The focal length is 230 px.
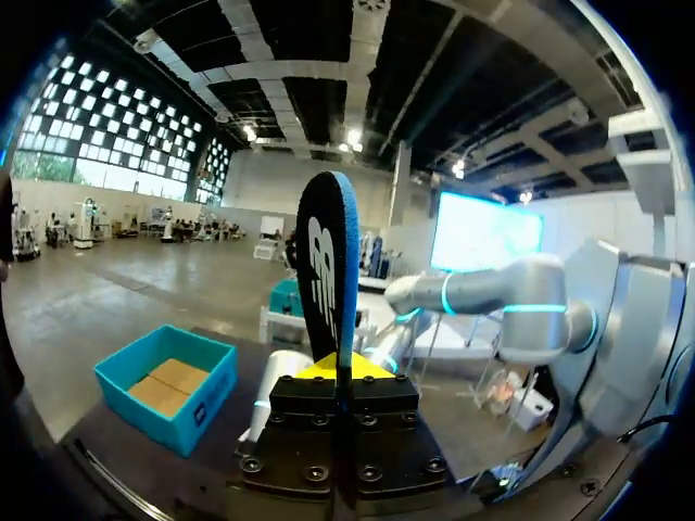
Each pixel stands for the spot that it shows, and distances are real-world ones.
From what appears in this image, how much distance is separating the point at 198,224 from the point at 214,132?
3.60 meters

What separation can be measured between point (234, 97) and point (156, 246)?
5.14m

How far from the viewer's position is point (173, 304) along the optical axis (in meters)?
2.67

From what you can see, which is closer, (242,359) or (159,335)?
(159,335)

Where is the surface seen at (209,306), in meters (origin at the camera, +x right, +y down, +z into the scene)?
(-2.080, 0.618, 3.032)

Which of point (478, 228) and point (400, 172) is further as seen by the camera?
point (400, 172)

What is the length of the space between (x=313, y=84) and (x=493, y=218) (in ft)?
18.09

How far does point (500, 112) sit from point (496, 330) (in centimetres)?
482.6

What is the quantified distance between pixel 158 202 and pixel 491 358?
9.06m

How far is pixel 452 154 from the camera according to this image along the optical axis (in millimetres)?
6039

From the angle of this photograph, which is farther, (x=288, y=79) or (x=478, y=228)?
(x=288, y=79)

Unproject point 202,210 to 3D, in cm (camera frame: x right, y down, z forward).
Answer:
(-512.1, -201.5, 692.7)

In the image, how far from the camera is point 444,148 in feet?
19.48

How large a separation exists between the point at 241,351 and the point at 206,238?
782.3cm

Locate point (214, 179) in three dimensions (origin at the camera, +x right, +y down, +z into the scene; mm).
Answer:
(-5017, -3320, 7337)

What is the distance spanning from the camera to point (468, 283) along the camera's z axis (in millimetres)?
404

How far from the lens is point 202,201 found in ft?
23.09

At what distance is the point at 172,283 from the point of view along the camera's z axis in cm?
341.3

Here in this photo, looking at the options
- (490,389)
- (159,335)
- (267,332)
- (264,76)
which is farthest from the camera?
(264,76)

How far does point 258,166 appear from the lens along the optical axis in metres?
7.62

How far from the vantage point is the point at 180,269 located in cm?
430.5

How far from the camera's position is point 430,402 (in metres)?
1.75

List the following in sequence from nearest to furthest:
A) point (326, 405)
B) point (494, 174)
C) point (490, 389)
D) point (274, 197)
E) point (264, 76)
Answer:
point (326, 405) → point (490, 389) → point (264, 76) → point (494, 174) → point (274, 197)
